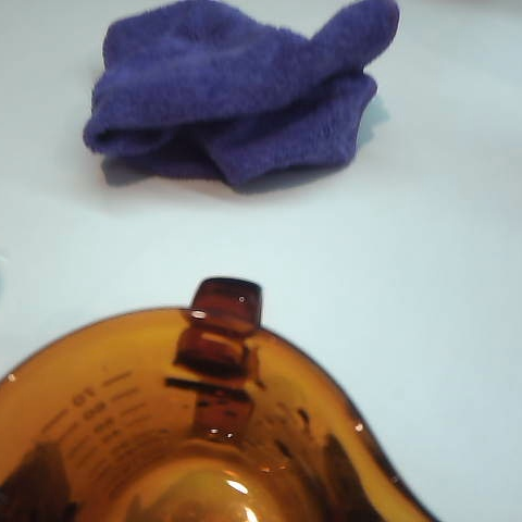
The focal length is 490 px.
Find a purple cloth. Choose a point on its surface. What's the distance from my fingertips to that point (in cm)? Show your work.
Where the fingertips would meet: at (190, 452), depth: about 9.6 cm
Purple cloth: at (212, 92), depth: about 20.2 cm
Forward = object depth - fingertip depth = 20.2 - 9.6 = 10.6 cm
Right of the fingertips: about -0.1 cm
Down from the fingertips: about -10.5 cm
Straight-line distance = sqrt(forward^2 + right^2 + down^2) = sqrt(10.6^2 + (-0.1)^2 + (-10.5)^2) = 14.9 cm
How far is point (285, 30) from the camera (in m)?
0.216
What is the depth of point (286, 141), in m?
0.216
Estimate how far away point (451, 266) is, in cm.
20.1
